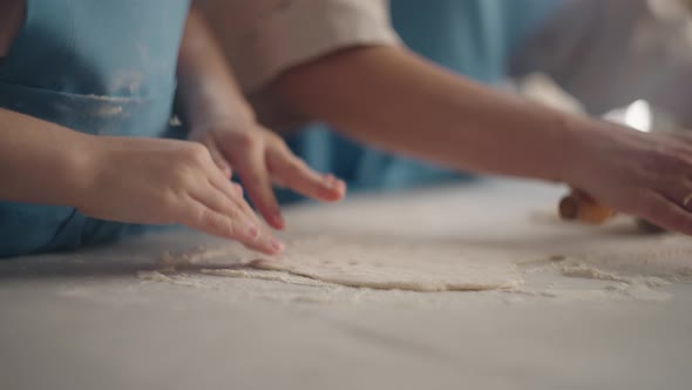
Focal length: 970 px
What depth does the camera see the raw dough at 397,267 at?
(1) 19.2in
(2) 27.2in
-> 2
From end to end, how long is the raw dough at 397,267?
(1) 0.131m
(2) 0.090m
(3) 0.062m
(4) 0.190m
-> 4
